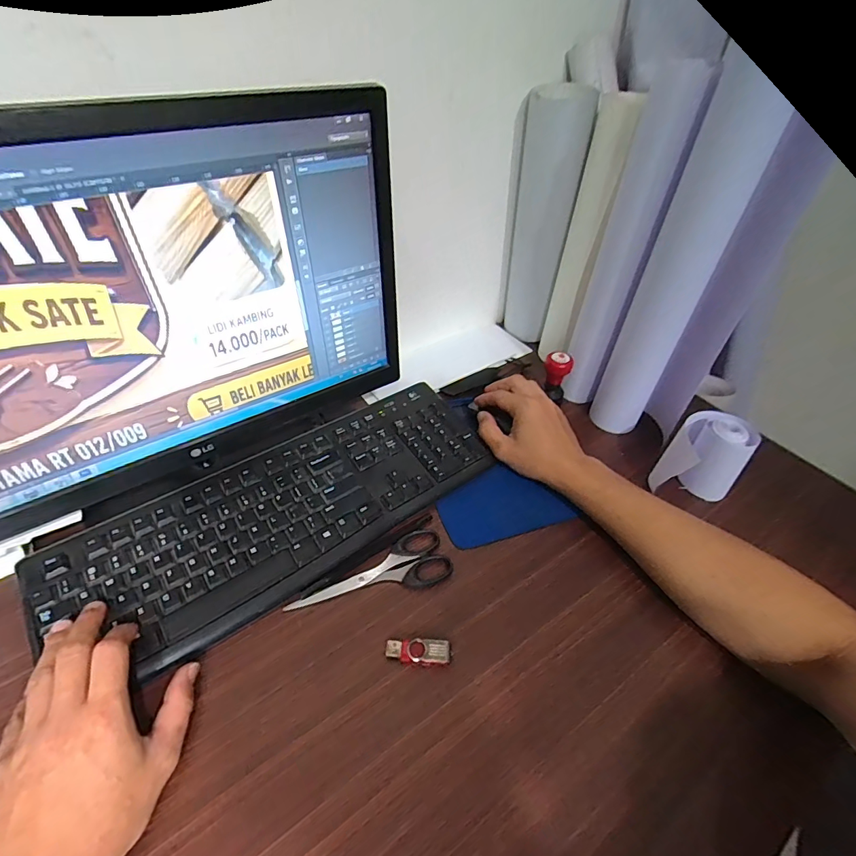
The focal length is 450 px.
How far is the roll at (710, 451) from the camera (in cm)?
49.2
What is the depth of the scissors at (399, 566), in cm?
41.7
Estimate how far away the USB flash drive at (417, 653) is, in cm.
37.4
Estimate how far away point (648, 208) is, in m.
0.47
